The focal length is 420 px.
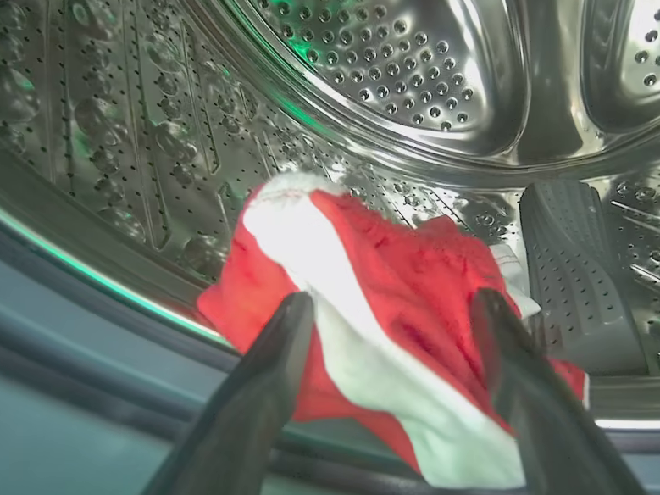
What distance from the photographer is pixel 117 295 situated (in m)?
0.16

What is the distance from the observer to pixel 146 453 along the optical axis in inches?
5.30

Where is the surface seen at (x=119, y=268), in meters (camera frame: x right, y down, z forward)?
(-0.077, 0.008, 0.166)

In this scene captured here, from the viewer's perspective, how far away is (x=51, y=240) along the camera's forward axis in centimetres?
15.5

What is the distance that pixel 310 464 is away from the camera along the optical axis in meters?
0.14

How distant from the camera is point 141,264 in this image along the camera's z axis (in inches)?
6.79

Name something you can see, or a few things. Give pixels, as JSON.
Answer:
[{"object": "red garment", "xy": [358, 278]}]

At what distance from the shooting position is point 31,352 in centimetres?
13.6

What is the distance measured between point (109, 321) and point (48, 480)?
49 mm

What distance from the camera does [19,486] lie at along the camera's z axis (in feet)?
0.39

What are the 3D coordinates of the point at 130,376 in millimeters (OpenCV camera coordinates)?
(-65, 42, 147)

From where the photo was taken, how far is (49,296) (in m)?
0.15
